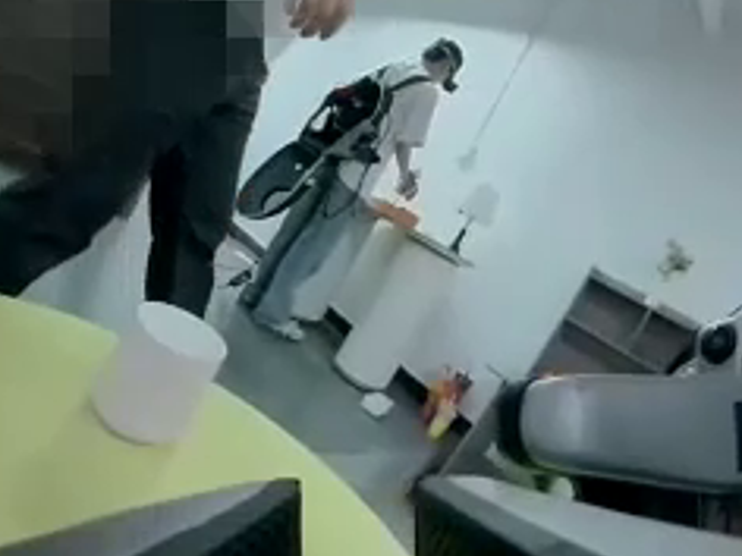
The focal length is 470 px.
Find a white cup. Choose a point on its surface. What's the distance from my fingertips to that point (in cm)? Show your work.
Where the fingertips would meet: at (385, 473), depth ≈ 11.0 cm
White cup: at (149, 391), depth ≈ 34.1 cm
Forward = object depth − fingertip depth = 34.1 − 11.0 = 23.1 cm
Right of the fingertips ≈ -16.4 cm
Down from the fingertips ≈ 5.1 cm
Total distance = √(forward² + right² + down²) = √(23.1² + (-16.4)² + 5.1²) = 28.8 cm
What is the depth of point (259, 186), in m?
2.179
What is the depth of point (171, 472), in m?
0.338
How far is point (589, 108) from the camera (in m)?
2.285
